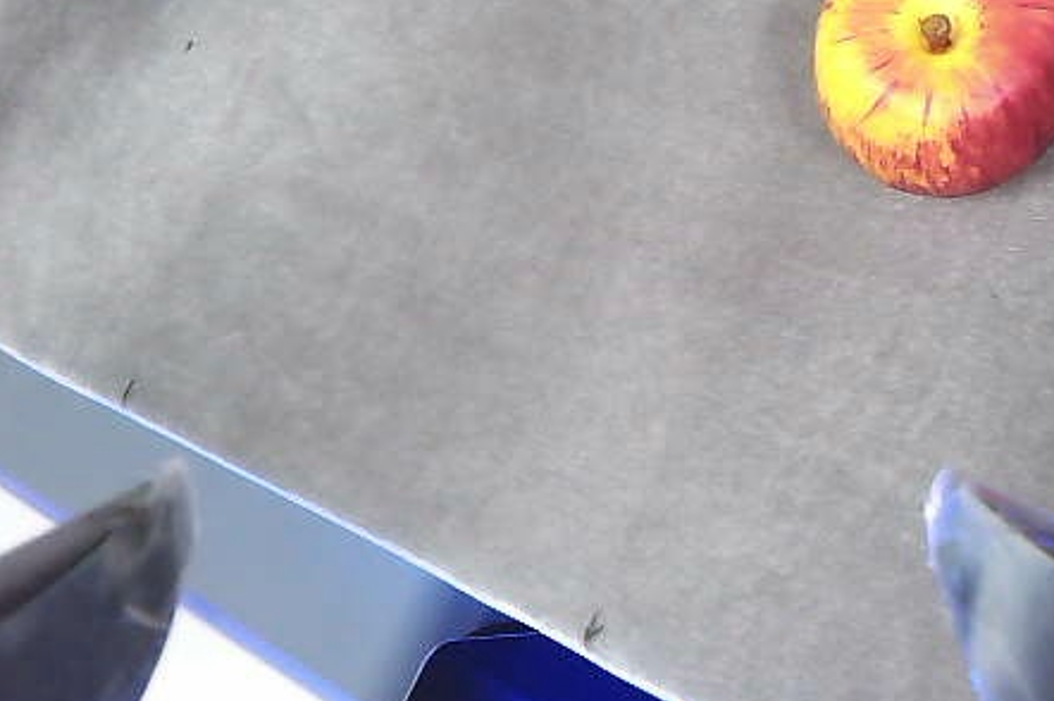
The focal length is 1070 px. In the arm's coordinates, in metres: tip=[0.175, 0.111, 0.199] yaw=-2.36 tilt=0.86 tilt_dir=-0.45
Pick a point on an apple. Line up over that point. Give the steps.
Apple: pixel (952, 56)
Going straight down, the gripper lands at: (810, 658)
Gap right in the picture ≈ 0.058 m
Gap up in the picture ≈ 0.140 m
Picture right, in the arm's axes = (cos(yaw), sin(yaw)) = (cos(-2.36), sin(-2.36)) = (-0.710, -0.704)
Picture up, in the arm's axes = (-sin(yaw), cos(yaw)) = (0.704, -0.710)
Move = gap right × picture right + gap up × picture up = 0.058 × (-0.710, -0.704) + 0.140 × (0.704, -0.710) = (0.057, -0.140) m
Target = tip + move = (0.175, 0.111) + (0.057, -0.140) = (0.232, -0.029) m
Length of the move = √(0.057² + (-0.140)²) = 0.151 m
Lined up before the move (within 0.02 m)? 0.151 ≥ 0.02, so no
